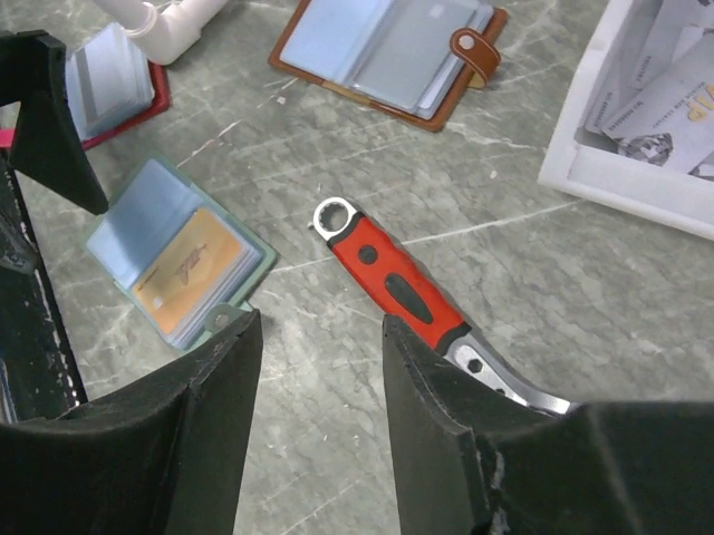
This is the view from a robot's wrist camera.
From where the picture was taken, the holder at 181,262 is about 35.8 centimetres away.
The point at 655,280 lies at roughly 28.7 centimetres from the camera.
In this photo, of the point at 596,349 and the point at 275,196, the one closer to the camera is the point at 596,349.
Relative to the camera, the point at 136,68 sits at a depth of 41.7 centimetres.
